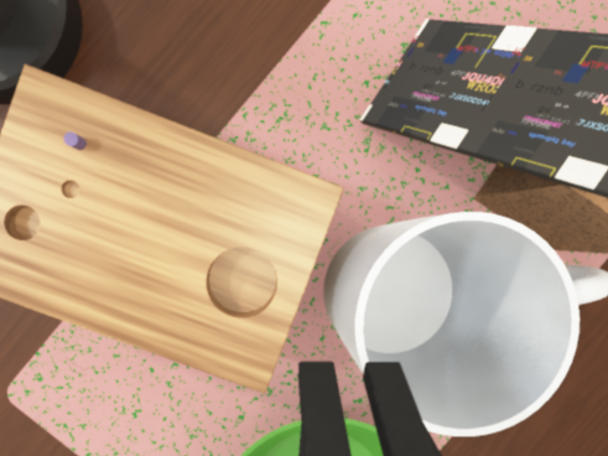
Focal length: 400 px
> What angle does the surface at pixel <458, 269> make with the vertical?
Approximately 3 deg.
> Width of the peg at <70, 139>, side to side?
Approximately 6 millimetres.
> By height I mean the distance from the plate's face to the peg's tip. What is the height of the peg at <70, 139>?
Approximately 8 millimetres.
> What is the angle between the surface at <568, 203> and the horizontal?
Approximately 90 deg.
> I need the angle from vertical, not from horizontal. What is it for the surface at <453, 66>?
Approximately 48 deg.
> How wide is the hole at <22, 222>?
Approximately 15 millimetres.
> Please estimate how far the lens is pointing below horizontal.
Approximately 83 deg.
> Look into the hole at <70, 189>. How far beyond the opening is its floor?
Approximately 3 millimetres.
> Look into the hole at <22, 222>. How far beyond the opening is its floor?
Approximately 8 millimetres.
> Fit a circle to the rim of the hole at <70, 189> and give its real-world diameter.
Approximately 8 millimetres.
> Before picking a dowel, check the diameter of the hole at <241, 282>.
Approximately 31 millimetres.
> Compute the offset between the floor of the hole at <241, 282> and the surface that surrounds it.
Approximately 12 millimetres.
